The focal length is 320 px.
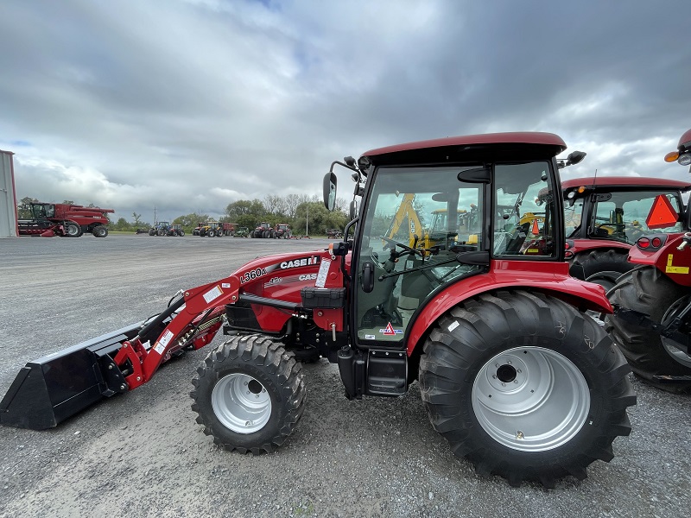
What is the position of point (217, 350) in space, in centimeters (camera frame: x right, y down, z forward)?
(-89, 64, 225)

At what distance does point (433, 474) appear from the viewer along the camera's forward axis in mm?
2035

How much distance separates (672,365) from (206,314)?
420 centimetres

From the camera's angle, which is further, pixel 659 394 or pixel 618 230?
pixel 618 230

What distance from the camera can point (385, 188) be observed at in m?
2.29

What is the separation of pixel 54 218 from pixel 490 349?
3298cm

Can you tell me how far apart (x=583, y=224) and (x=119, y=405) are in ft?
22.9

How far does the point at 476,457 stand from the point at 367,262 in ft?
4.48

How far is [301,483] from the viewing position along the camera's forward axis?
1.98m

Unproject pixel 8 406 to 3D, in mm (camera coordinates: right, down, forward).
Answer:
(-2500, 1091, 2404)

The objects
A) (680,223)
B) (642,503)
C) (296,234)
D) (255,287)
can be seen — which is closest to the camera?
(642,503)

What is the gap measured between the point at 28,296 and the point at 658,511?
9779 mm

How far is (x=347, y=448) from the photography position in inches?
89.5

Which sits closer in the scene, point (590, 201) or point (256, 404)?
point (256, 404)

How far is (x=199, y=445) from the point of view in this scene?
2.31 m

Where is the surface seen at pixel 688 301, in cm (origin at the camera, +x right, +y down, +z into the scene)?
(296, 37, 279)

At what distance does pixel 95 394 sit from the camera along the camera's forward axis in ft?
8.82

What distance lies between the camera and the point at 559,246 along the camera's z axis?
2.12 meters

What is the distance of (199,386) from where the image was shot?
222 centimetres

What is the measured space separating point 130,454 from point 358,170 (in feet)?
8.50

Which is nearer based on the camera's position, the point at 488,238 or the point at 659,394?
the point at 488,238

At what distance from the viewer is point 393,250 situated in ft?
7.78

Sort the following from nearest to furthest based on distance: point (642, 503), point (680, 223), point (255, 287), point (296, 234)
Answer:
1. point (642, 503)
2. point (255, 287)
3. point (680, 223)
4. point (296, 234)
